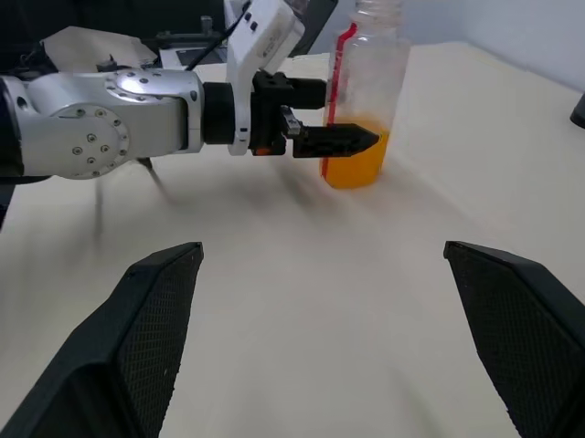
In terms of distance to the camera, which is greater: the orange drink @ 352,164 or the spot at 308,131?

orange drink @ 352,164

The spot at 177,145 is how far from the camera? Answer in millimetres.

280

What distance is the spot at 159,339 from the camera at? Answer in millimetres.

71

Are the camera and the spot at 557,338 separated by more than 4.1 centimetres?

yes

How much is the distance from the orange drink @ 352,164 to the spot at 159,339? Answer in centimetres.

28.7

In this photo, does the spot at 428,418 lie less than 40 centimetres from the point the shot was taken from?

yes

